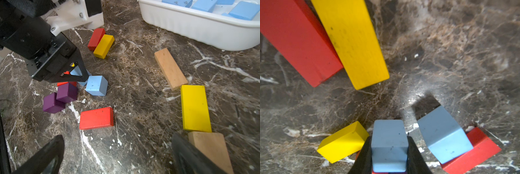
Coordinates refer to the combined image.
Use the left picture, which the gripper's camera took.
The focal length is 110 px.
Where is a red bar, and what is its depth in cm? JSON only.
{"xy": [96, 118], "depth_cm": 19.4}
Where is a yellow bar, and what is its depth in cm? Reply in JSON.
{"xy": [195, 108], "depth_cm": 15.5}
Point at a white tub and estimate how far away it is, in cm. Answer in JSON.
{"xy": [182, 21], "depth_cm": 19.3}
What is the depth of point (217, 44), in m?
0.182
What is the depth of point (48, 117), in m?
0.249
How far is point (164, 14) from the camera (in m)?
0.208
